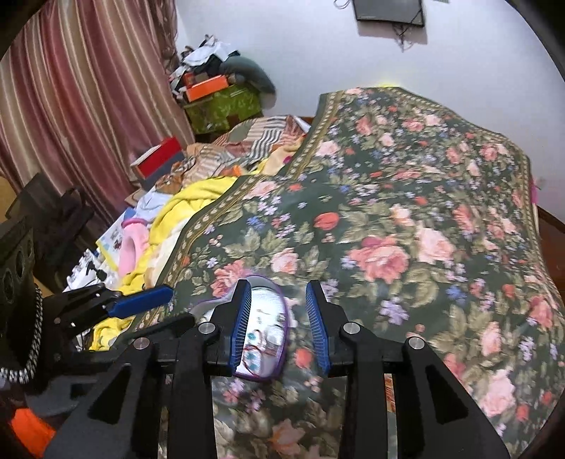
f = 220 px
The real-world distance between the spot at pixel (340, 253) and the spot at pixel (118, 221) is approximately 920 millimeters.
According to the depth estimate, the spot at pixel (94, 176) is 1133 millimeters from the camera.
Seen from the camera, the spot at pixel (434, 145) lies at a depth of 415 millimeters.
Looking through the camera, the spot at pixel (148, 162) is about 949 millimeters away.
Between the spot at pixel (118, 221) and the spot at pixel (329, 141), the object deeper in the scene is the spot at pixel (118, 221).
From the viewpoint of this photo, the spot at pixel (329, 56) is 1023 millimeters away.
